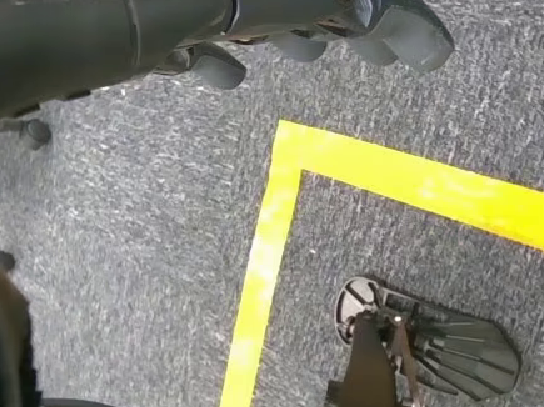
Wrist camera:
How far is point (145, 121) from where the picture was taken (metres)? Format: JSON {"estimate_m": 0.934}
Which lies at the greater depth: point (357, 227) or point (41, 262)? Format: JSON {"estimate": "point (41, 262)"}
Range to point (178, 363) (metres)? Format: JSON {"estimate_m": 0.918}
